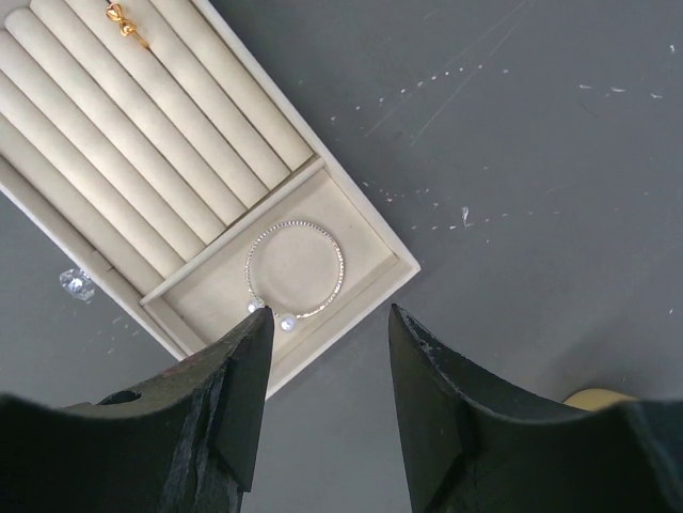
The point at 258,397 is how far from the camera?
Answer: About 0.119 m.
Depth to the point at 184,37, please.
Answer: About 0.207 m.
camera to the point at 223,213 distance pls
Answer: About 0.226 m.
